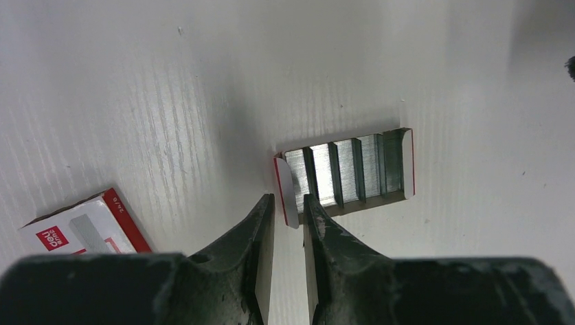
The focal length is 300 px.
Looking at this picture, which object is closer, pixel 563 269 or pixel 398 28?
pixel 398 28

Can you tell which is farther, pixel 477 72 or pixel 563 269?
pixel 563 269

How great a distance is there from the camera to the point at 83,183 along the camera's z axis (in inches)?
5.57

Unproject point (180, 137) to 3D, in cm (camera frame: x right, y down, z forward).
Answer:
(-5.2, -1.2, 14.4)

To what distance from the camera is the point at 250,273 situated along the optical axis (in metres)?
0.062

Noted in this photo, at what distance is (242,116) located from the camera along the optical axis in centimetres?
14.6

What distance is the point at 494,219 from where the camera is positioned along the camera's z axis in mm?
189

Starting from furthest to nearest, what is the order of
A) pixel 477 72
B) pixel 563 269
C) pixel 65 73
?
pixel 563 269 > pixel 477 72 > pixel 65 73

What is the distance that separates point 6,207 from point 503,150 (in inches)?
10.45

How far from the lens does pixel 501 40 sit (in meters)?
0.158

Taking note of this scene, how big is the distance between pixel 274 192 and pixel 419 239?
0.098 meters

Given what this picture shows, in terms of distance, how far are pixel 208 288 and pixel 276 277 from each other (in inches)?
5.47

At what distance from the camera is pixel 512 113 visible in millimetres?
171

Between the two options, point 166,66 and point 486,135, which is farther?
point 486,135

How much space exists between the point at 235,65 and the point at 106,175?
8.1 centimetres

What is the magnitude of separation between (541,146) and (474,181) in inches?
1.93

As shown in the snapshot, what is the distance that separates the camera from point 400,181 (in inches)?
6.58

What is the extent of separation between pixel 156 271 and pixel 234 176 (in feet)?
0.397

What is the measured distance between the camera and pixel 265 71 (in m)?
0.142

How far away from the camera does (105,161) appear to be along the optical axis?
141 mm

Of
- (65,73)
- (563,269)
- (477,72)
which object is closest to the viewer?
(65,73)

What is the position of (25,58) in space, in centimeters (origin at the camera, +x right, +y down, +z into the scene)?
(-10.9, -4.3, 12.5)

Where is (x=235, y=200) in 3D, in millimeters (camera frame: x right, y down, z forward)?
(-27, 20, 156)
